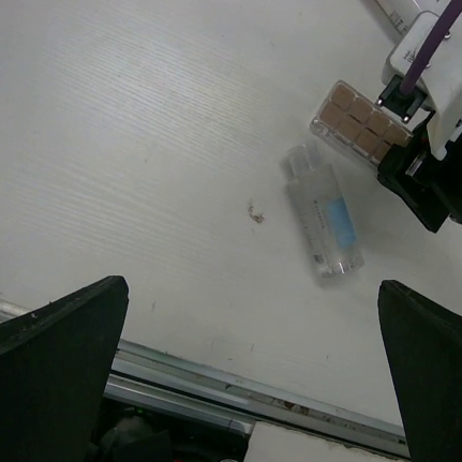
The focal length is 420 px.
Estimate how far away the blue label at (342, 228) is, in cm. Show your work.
True size ≈ 4.1 cm
Endpoints: (333, 200), (348, 247)
Apparent size = sqrt((348 - 333)^2 + (247 - 200)^2) = 49 px
Distance = focal length * true size / apparent size = 420 * 4.1 / 49 = 35.1 cm
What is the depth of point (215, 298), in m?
0.365
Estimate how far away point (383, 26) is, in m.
0.399
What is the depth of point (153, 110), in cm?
35.3
